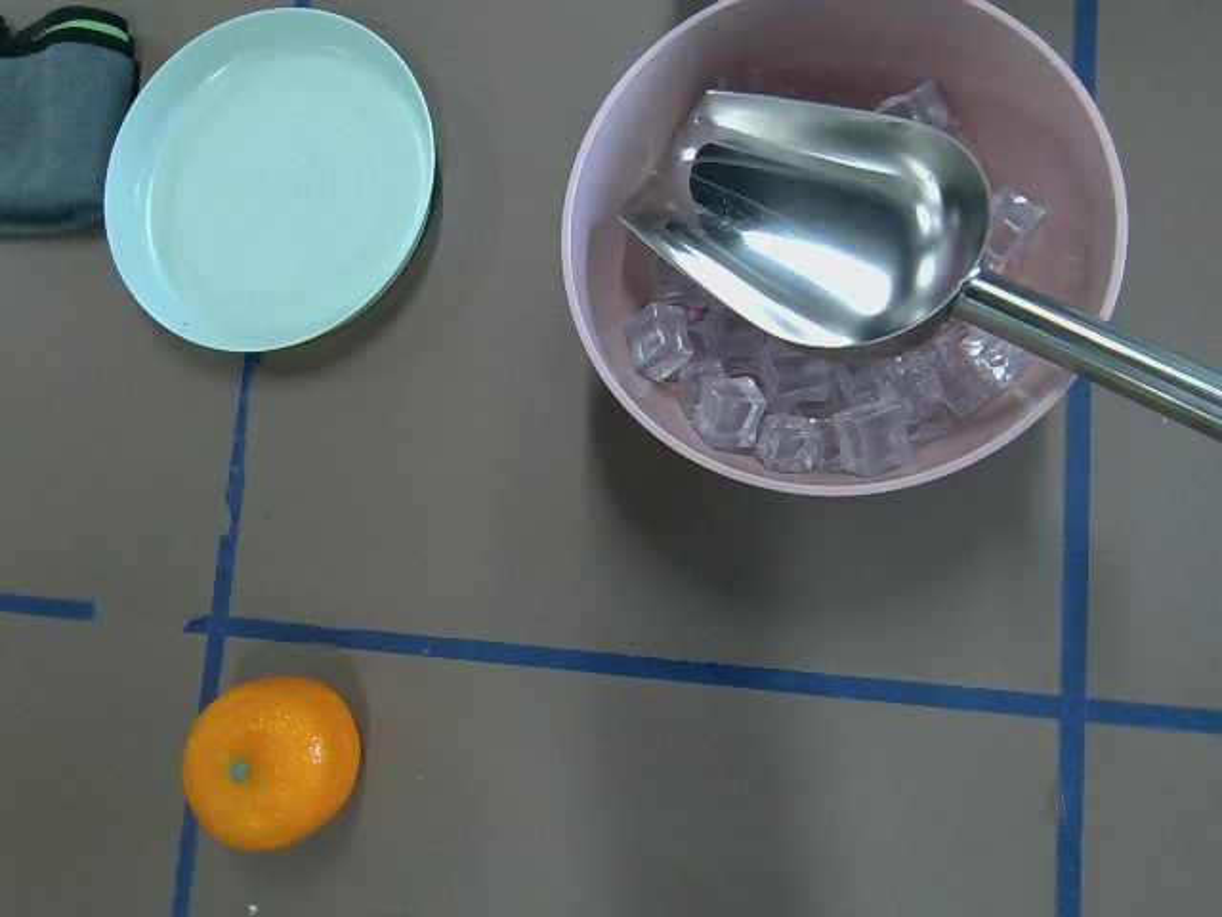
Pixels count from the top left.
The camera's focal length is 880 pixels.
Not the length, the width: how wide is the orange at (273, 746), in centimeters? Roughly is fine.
About 7 cm

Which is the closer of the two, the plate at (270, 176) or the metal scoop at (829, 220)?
The metal scoop

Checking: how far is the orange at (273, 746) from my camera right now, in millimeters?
About 383 mm

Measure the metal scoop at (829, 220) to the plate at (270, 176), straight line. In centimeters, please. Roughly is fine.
About 31 cm

